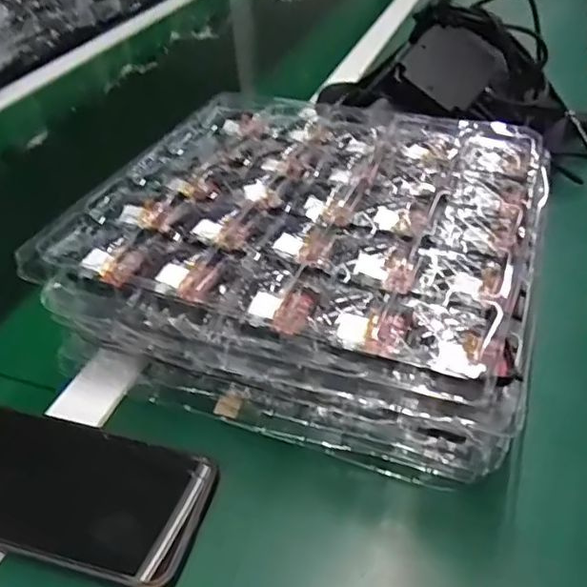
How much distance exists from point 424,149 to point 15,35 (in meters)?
0.724

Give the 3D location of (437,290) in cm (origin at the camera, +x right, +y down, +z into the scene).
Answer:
(8.2, -0.2, 33.1)

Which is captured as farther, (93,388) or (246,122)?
(246,122)

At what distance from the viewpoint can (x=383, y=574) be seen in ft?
1.007

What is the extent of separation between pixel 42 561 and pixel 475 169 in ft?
1.205

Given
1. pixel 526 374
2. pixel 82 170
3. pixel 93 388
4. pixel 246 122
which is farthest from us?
pixel 82 170

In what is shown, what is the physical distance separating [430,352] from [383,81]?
1.298 feet

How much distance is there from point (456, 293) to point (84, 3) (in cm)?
94.4

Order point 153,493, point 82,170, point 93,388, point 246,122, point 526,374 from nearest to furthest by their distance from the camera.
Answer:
point 526,374 → point 153,493 → point 93,388 → point 246,122 → point 82,170

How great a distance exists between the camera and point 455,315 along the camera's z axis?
31.4cm

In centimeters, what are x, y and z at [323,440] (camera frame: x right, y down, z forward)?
(1.8, 8.6, 34.9)

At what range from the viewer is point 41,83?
936 millimetres

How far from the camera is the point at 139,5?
46.29 inches

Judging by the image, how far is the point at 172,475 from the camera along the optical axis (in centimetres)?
34.3

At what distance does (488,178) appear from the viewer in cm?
41.8

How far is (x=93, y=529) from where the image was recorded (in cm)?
31.7

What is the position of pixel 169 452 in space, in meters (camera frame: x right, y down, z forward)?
(-0.074, 0.094, 0.355)

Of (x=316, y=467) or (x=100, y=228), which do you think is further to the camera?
(x=100, y=228)

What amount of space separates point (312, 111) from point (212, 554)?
0.353 meters

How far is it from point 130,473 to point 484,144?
0.339 metres

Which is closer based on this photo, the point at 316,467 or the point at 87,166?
the point at 316,467

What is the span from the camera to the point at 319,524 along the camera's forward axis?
1.074 feet

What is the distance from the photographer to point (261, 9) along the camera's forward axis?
1.447 meters
